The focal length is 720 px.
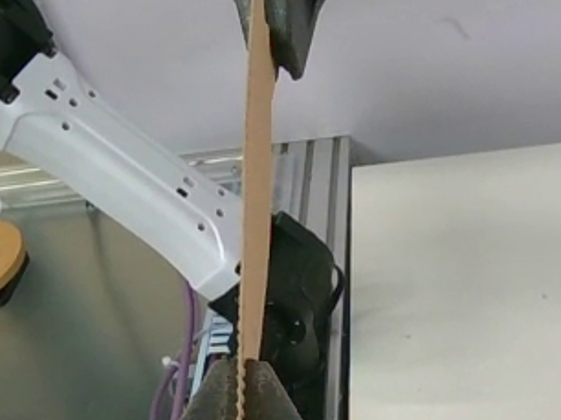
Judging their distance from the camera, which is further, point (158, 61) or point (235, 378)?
point (158, 61)

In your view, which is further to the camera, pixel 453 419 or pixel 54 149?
pixel 453 419

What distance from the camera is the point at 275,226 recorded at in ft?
1.712

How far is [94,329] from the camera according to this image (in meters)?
0.686

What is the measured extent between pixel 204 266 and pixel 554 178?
38.7cm

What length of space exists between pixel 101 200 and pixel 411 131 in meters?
0.427

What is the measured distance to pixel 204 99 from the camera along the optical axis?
0.813m

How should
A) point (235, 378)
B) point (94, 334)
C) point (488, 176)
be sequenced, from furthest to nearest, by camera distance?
point (488, 176) > point (94, 334) > point (235, 378)

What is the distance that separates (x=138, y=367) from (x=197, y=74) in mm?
329

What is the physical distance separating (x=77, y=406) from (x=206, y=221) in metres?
0.250

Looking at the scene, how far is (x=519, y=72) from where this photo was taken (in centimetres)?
75.4

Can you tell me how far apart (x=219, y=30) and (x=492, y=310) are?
1.275ft

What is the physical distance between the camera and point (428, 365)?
58.3 centimetres

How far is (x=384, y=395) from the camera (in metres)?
0.572

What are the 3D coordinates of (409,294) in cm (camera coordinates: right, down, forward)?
(11.5, 7.6, 64.4)

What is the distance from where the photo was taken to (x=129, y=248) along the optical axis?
0.764 metres

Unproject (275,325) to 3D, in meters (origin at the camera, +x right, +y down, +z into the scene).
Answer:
(-0.004, 0.083, 0.510)

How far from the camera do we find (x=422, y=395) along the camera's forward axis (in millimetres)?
564

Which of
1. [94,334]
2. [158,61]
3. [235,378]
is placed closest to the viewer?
[235,378]

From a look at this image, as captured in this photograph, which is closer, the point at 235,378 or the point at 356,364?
the point at 235,378

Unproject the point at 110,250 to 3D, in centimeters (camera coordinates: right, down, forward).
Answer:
(-18.3, 4.4, 76.8)

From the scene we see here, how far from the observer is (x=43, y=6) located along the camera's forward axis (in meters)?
0.758

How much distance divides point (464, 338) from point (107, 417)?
12.35 inches
